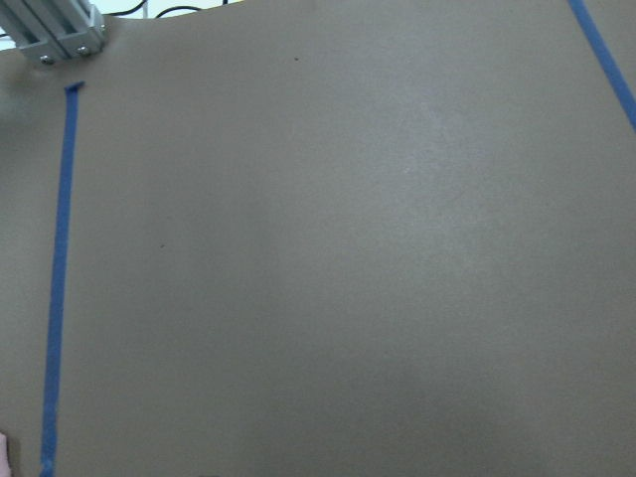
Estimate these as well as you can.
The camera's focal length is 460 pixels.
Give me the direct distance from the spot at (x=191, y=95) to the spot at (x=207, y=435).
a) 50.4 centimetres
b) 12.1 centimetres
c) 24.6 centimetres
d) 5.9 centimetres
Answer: c)
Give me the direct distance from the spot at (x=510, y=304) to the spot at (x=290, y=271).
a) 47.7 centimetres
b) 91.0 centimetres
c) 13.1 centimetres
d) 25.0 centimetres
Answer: c)
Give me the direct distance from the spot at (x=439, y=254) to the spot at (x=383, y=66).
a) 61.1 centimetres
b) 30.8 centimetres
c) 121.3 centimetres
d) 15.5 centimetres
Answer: d)
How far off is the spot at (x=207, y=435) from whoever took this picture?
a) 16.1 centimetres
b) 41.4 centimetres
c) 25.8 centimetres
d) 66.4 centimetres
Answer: c)
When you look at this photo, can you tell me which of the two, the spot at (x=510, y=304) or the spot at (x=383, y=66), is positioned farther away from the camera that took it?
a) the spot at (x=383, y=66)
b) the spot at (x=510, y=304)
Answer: a)
